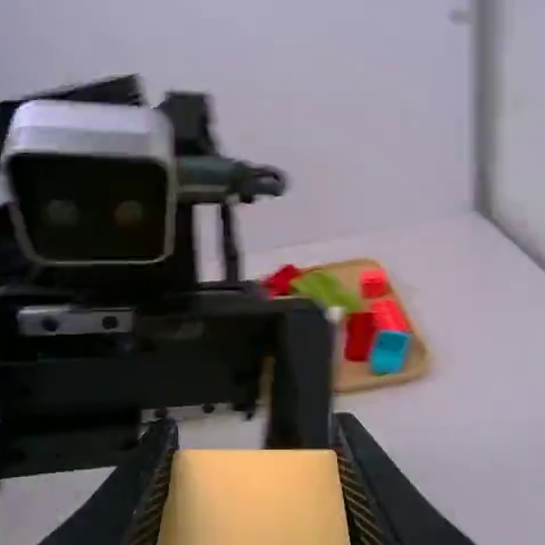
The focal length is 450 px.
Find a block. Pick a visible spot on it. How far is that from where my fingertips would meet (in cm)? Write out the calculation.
Where the fingertips would meet: at (260, 441), depth ≈ 9.5 cm
Block: at (390, 351), depth ≈ 47.3 cm
Forward = object depth - fingertip depth = 47.3 - 9.5 = 37.8 cm
Right of the fingertips ≈ 14.1 cm
Down from the fingertips ≈ 4.3 cm
Distance = sqrt(forward^2 + right^2 + down^2) = sqrt(37.8^2 + 14.1^2 + 4.3^2) = 40.6 cm
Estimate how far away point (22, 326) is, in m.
0.144
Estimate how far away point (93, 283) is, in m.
0.150
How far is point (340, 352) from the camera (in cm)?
50.9
